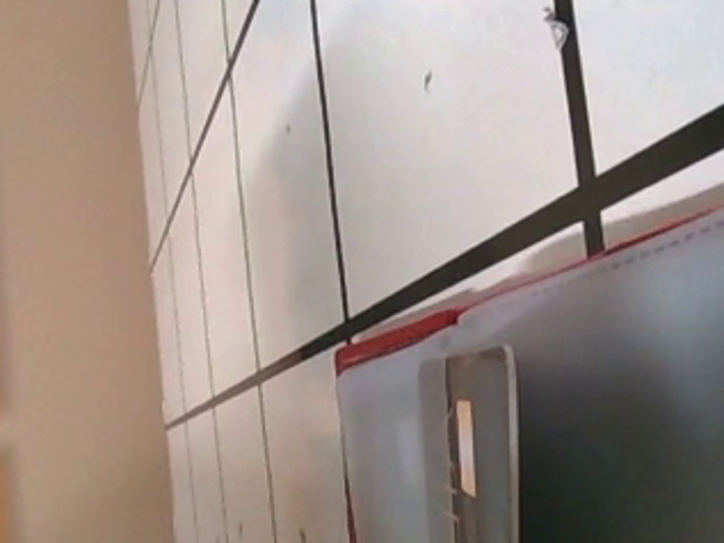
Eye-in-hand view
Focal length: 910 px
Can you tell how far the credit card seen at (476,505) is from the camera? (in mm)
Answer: about 114 mm
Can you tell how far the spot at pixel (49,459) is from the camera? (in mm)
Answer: about 613 mm
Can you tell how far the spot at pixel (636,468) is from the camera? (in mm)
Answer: about 85 mm
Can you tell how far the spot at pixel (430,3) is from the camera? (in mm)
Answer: about 145 mm
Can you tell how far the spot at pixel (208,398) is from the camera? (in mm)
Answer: about 394 mm
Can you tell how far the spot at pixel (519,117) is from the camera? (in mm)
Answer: about 118 mm
